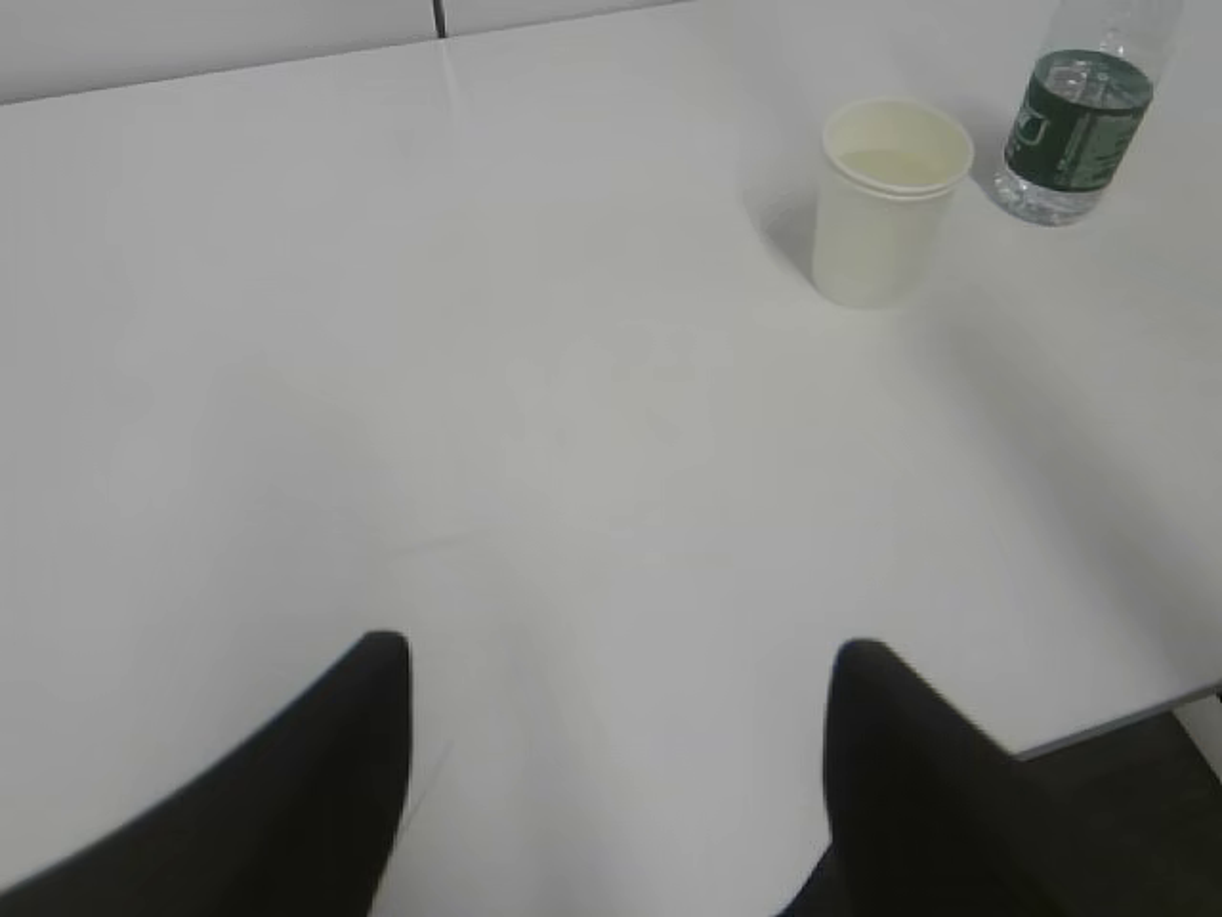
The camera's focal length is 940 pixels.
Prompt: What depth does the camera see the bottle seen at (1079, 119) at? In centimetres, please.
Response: About 48.4 centimetres.

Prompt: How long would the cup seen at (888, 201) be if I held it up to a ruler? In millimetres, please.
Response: About 105 millimetres.

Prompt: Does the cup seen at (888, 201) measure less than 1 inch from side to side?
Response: Nope.

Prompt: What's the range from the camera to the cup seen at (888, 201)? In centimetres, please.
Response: About 43.3 centimetres.

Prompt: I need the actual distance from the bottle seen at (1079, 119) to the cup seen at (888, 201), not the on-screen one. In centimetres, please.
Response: About 13.4 centimetres.

